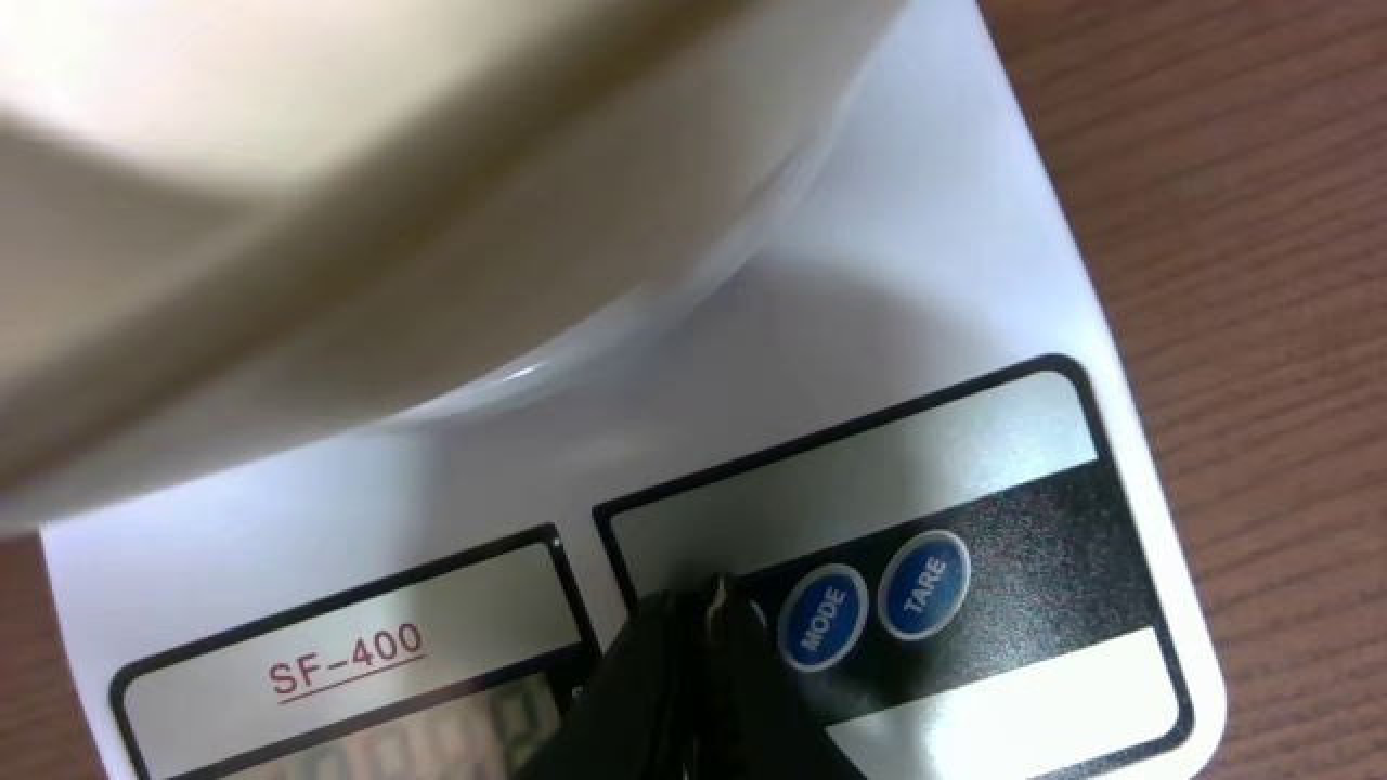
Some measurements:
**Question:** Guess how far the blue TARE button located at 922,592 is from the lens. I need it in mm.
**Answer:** Depth: 93 mm.

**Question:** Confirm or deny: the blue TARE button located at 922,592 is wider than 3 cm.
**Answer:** no

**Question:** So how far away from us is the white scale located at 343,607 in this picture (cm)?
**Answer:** About 9.6 cm from the camera.

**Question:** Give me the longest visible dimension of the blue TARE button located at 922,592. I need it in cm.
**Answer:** It's about 1.6 cm long.

